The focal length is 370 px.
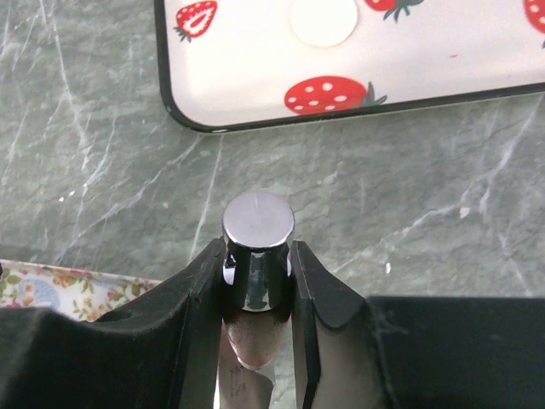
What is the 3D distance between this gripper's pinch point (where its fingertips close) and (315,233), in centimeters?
15.3

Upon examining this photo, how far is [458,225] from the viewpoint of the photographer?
0.288 meters

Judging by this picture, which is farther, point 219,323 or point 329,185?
point 329,185

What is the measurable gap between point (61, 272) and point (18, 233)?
0.193ft

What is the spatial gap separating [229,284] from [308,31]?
25.6 cm

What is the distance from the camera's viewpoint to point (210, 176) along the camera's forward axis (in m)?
0.309

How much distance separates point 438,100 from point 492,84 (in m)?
0.050

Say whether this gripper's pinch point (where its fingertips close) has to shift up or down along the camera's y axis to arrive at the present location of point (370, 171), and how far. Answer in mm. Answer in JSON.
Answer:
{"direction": "up", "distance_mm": 44}

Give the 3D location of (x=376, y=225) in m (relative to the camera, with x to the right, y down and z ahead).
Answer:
(0.083, 0.017, 0.294)

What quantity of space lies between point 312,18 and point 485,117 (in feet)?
0.535

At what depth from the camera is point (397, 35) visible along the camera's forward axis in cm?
30.2

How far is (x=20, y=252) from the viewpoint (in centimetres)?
31.8

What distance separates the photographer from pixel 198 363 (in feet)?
0.292

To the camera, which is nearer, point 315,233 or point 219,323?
point 219,323

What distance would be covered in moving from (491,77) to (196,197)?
259 millimetres

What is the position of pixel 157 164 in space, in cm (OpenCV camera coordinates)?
(-9.7, -3.4, 31.4)

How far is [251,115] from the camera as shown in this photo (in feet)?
1.000

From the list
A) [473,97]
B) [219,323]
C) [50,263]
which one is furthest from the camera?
[50,263]

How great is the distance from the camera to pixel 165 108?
318 millimetres

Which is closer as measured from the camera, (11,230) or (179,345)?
(179,345)

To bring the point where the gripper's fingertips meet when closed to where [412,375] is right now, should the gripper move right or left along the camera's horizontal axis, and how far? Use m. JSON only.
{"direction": "right", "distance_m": 0.016}

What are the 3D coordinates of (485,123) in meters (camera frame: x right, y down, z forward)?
(0.172, -0.065, 0.293)

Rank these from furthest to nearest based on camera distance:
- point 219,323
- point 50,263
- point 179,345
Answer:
1. point 50,263
2. point 219,323
3. point 179,345

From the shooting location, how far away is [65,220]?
317 mm

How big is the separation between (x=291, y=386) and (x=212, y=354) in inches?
8.15

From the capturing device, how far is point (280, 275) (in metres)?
0.116

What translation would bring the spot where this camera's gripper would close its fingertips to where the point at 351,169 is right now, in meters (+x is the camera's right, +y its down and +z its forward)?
(0.068, -0.046, 0.150)
